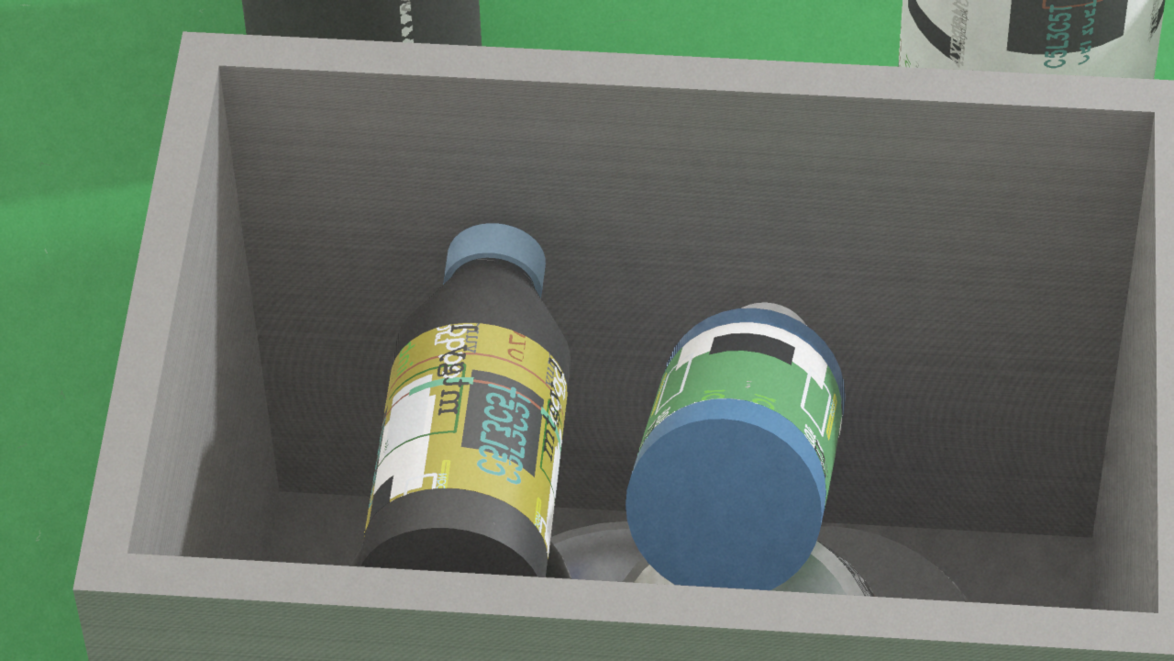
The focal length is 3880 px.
**Question:** Tell me the distance from the viewpoint to the bottle at pixel x=737, y=452.
**Answer:** 108.8cm.

**Question:** distance from camera to the spot at x=458, y=37?
**Answer:** 139.5cm.

**Question:** please estimate depth for the spot at x=570, y=158
**Answer:** 116.7cm.

**Question:** distance from the spot at x=458, y=37 to the bottle at pixel x=737, y=452?
**Answer:** 34.8cm.

